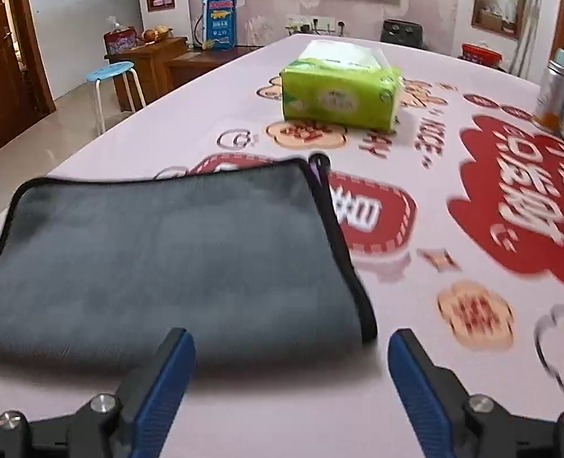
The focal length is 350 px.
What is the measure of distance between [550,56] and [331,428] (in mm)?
1678

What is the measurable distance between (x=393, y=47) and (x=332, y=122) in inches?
19.82

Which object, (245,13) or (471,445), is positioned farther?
(245,13)

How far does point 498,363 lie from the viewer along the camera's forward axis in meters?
0.174

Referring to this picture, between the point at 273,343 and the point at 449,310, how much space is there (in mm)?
119

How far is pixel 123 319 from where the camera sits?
0.188m

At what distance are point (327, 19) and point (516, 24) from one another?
3.763 feet

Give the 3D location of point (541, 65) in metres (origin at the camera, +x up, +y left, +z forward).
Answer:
(0.877, -1.346, 1.299)

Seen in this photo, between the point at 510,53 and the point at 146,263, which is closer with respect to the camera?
the point at 146,263

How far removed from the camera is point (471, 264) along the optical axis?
0.235m

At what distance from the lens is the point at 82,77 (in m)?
2.967

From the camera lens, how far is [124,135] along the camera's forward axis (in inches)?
16.30

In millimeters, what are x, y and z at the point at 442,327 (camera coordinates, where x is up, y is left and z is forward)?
(-62, -101, 198)

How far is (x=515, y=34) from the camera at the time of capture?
1363 millimetres

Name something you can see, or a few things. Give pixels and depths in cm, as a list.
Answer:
- green tissue pack [341, 93]: 36.9 cm

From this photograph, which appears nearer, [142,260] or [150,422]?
[150,422]

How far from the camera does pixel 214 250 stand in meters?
0.234

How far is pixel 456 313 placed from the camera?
204 mm
